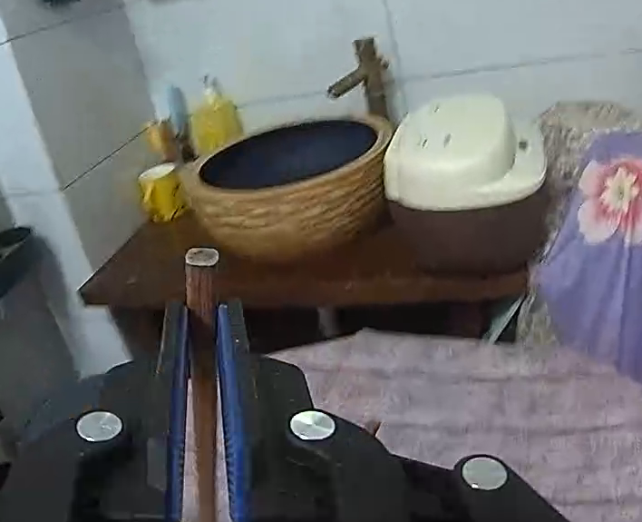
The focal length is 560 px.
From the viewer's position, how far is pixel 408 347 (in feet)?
2.248

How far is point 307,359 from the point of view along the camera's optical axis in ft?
2.310

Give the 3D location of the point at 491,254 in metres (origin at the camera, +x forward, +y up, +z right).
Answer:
(0.760, 0.003, 0.240)

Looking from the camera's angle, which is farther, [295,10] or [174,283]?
[295,10]

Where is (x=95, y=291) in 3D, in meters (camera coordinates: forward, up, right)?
(0.982, -0.065, -0.416)

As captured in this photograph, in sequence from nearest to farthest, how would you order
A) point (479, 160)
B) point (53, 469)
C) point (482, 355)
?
point (53, 469) < point (482, 355) < point (479, 160)

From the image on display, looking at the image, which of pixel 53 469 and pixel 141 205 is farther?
pixel 141 205

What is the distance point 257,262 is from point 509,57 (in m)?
0.659

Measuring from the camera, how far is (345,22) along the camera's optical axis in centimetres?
108.2

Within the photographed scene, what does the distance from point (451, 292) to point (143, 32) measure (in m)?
0.909

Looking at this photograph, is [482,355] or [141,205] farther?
[141,205]

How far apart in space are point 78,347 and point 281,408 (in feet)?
4.016

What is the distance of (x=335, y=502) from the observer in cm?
7.3

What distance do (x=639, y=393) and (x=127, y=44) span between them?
1204 mm

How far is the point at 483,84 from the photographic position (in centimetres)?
109.6

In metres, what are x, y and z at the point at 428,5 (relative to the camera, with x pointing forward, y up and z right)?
(1.031, 0.499, 0.236)

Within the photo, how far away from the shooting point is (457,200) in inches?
27.90

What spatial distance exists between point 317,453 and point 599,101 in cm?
119.3

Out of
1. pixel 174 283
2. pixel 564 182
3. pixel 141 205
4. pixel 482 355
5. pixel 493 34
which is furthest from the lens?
pixel 141 205

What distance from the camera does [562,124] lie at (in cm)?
93.6

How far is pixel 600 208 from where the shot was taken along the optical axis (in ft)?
2.349

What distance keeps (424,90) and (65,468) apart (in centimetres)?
115.5

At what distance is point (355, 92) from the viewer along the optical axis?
3.755 feet
